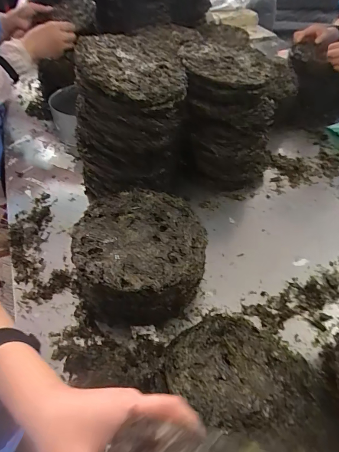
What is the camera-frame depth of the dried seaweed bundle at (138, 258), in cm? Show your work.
Opposite edges: (71, 257), (205, 257)
Actual size across the line of sight ~ 22.1 cm
Size in pixels = 205 - 71 = 134 px
Focal length ~ 330 px
Distance = focal length * actual size / size in pixels = 330 * 22.1 / 134 = 54.4 cm
